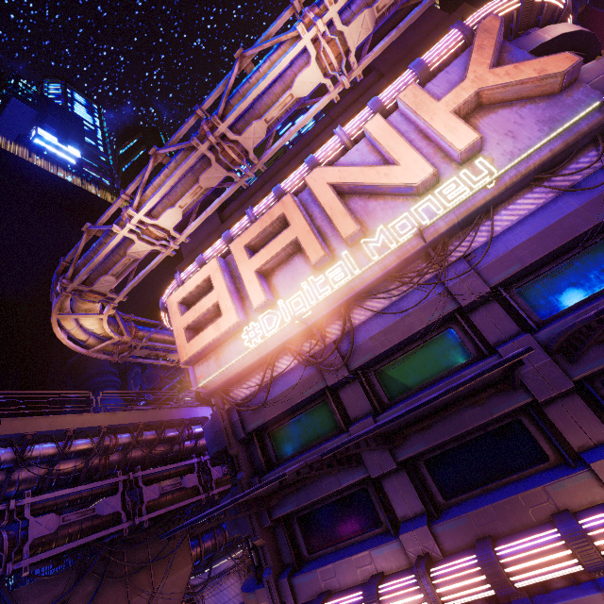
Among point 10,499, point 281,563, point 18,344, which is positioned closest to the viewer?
point 281,563

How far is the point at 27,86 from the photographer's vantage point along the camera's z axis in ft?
240

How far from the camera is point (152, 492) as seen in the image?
17.0 meters

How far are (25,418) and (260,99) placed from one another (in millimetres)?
16304

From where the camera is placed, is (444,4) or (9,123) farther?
(9,123)

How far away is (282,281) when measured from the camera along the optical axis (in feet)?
37.6

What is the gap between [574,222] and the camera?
8.25 m

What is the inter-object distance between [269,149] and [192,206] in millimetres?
4293

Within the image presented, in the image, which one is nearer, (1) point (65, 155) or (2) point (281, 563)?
(2) point (281, 563)

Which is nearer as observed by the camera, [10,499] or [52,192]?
[10,499]

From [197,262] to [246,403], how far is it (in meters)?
7.00

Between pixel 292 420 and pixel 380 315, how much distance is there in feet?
17.7

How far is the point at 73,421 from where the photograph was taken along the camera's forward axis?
46.4 ft

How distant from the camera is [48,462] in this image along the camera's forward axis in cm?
1377

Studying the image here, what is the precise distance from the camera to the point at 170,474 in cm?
1881

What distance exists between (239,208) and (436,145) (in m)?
12.1

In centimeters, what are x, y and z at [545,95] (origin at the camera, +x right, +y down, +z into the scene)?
(678, -573, 839)

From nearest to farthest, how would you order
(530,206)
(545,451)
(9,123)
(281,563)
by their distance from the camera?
(545,451) < (530,206) < (281,563) < (9,123)

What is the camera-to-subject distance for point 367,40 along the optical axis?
11.6 meters

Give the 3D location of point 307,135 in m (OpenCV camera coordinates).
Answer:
(0.29, -9.39, 17.03)

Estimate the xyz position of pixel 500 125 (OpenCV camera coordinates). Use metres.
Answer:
(5.80, -5.17, 8.82)

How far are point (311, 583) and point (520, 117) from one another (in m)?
15.2

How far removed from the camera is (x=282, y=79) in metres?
11.3
